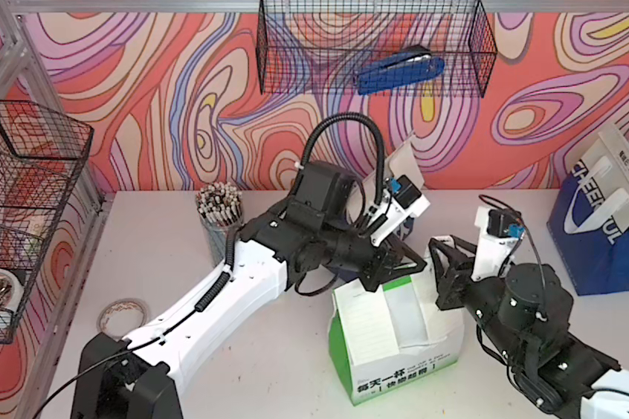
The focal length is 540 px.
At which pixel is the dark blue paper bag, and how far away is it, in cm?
(602, 218), 94.4 cm
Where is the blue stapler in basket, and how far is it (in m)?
(417, 63), 0.904 m
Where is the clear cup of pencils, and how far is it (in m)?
(218, 206), 0.956 m
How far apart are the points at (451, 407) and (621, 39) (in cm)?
72.8
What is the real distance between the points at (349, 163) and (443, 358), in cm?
50.5
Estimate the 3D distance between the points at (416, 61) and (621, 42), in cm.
40.5
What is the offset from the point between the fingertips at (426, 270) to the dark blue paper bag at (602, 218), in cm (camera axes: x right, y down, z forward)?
33.6, -8.3, 17.7
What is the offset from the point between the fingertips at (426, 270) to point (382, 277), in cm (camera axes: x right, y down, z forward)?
-6.5, 0.8, -3.8
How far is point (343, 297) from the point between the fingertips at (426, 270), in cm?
12.3
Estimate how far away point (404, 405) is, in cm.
91.1
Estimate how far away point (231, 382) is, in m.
0.95
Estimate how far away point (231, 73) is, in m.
1.04
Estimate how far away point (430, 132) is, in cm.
115.2
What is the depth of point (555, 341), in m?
0.61
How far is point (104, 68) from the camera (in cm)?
101.5
